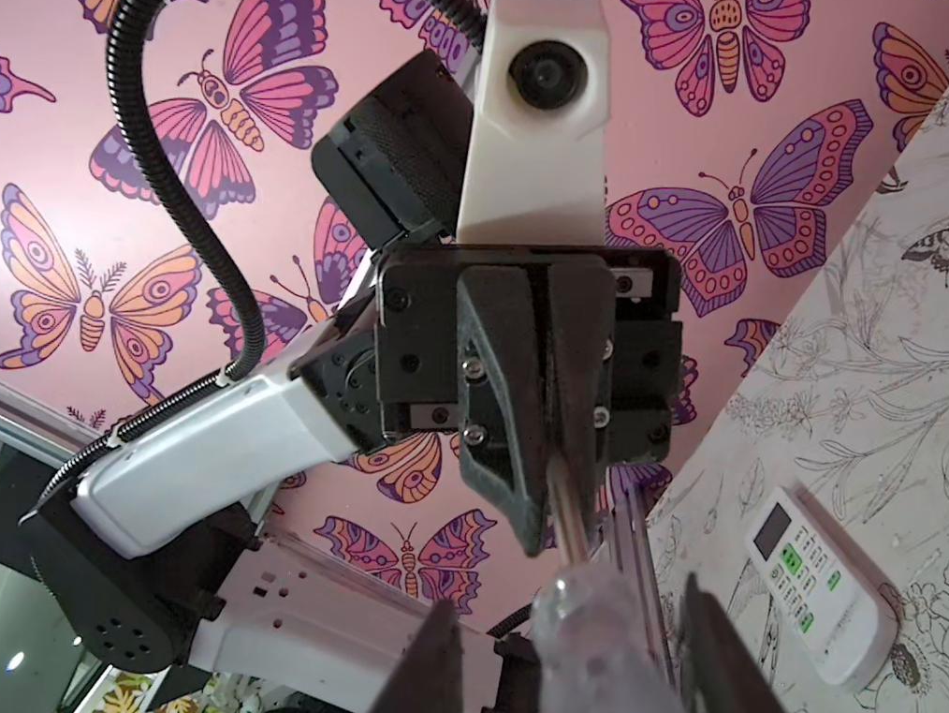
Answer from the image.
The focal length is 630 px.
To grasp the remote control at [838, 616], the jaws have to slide right.
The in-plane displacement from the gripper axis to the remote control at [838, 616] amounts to 0.17m right and 0.26m down.
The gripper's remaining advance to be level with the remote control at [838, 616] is 0.19m.
